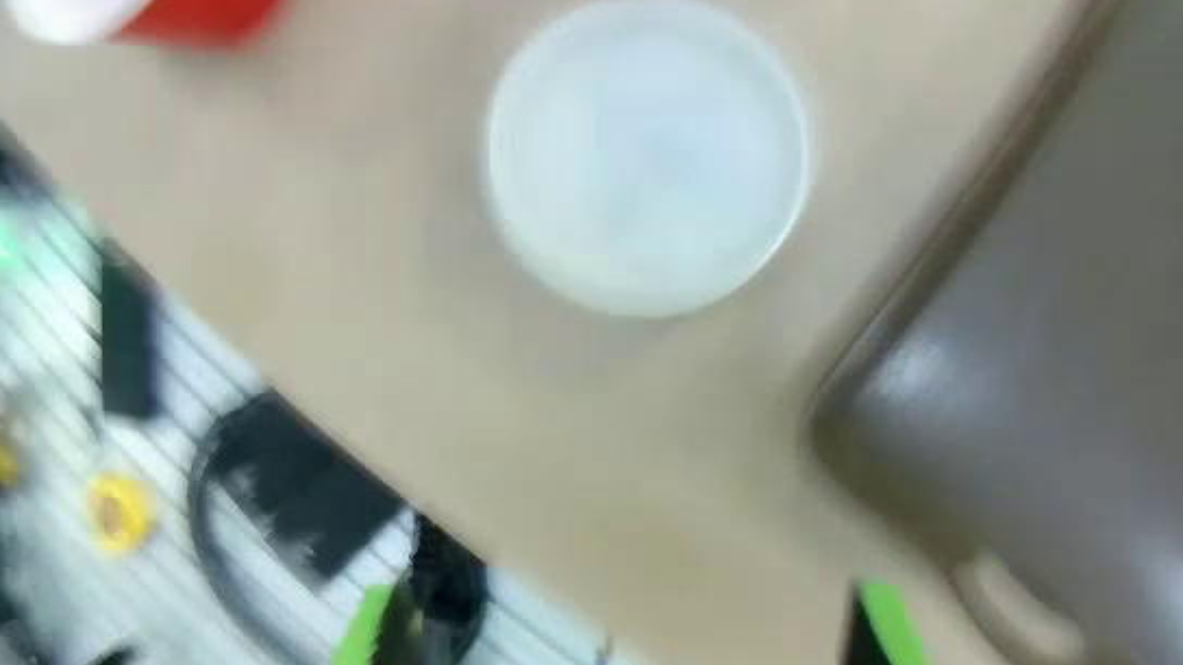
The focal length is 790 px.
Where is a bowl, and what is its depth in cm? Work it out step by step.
Location: (646, 155)
Endpoints: (481, 154), (810, 154)
Size in the image = 810 - 481 = 329 px
Actual size ≈ 13.3 cm
Distance from the camera = focal length * actual size / size in the image = 790 * 13.3 / 329 = 31.9 cm
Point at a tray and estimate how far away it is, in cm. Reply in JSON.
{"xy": [1131, 381], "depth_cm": 28.6}
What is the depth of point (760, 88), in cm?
29.6
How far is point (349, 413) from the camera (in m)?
0.341
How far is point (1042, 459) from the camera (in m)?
0.297
